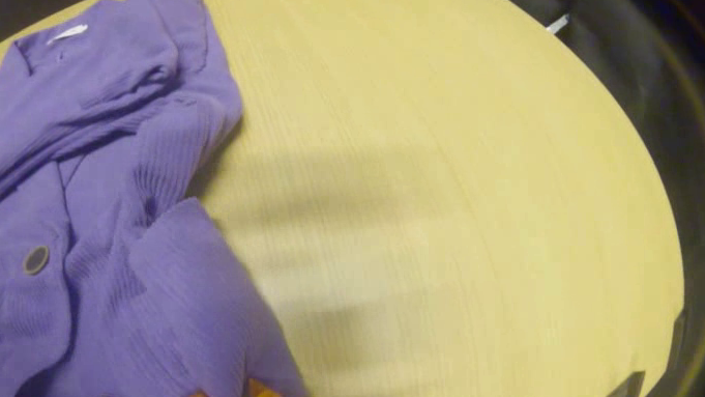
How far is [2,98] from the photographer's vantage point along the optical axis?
18.2 centimetres

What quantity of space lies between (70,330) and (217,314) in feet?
0.308

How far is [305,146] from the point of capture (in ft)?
0.649

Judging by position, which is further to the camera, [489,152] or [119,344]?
[489,152]

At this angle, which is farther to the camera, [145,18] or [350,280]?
[145,18]

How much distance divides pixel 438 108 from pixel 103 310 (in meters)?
0.255

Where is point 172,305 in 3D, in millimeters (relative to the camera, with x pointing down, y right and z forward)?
(53, -76, 121)

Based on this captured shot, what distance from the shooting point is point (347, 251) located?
0.173 metres

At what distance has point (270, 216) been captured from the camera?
176mm

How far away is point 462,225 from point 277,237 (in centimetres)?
10.7

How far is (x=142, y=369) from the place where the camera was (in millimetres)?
114

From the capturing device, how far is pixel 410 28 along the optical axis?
0.270m

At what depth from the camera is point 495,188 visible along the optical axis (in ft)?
0.672

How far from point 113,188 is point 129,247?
0.055 meters

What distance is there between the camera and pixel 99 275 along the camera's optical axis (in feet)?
0.446

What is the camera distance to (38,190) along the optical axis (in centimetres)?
14.9

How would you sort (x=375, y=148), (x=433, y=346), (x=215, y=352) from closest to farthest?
(x=215, y=352)
(x=433, y=346)
(x=375, y=148)

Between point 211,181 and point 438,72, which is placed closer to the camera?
point 211,181

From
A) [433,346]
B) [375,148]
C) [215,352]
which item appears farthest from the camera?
[375,148]

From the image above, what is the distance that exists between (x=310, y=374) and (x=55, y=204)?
195mm

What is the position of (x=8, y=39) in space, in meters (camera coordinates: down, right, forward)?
(-0.339, -0.483, 0.254)

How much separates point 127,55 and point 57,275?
0.642ft

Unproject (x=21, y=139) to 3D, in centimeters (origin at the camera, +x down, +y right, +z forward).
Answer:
(-6.0, -21.2, 13.8)
